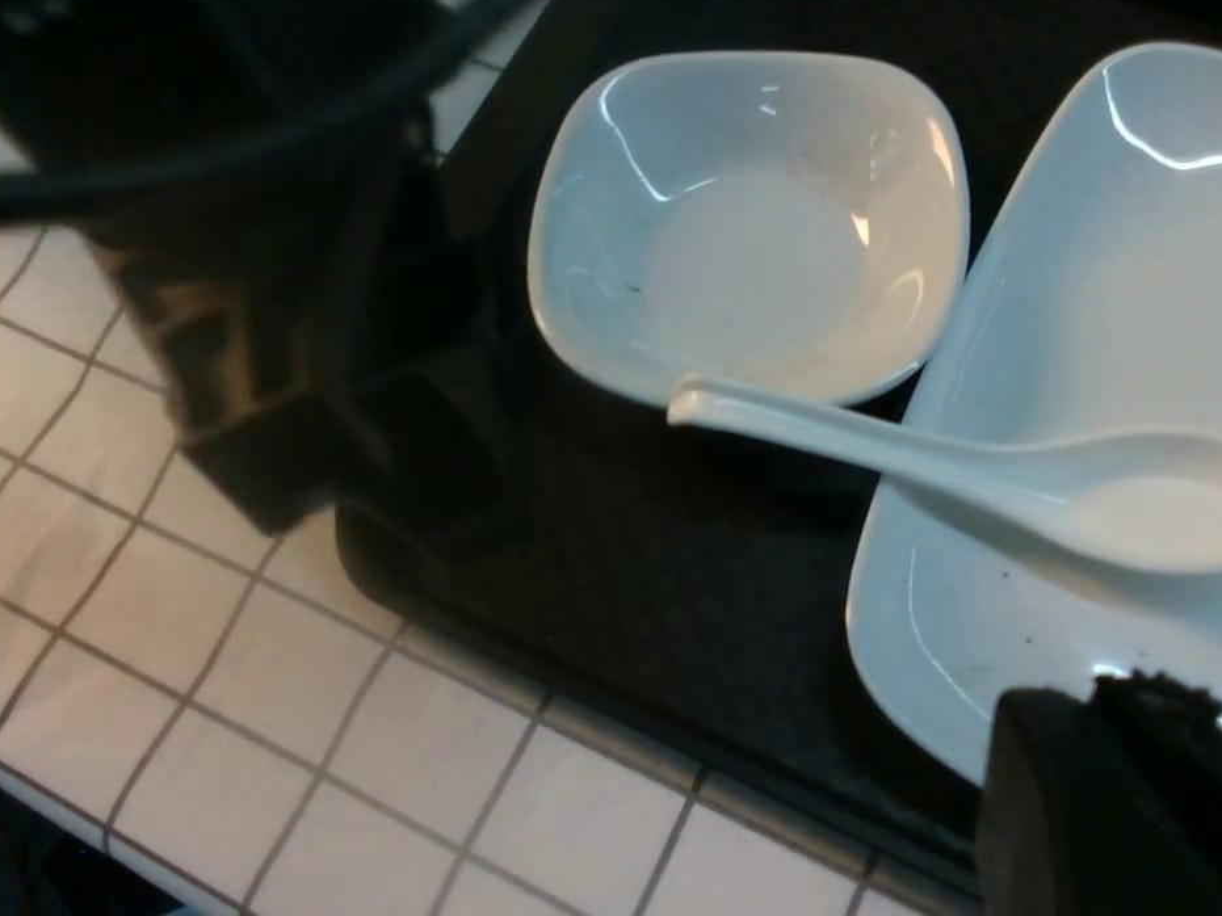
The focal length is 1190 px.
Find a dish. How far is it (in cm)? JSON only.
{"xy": [750, 222], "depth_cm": 38.5}
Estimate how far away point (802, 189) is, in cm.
38.6
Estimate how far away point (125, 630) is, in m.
0.36
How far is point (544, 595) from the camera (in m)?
0.35
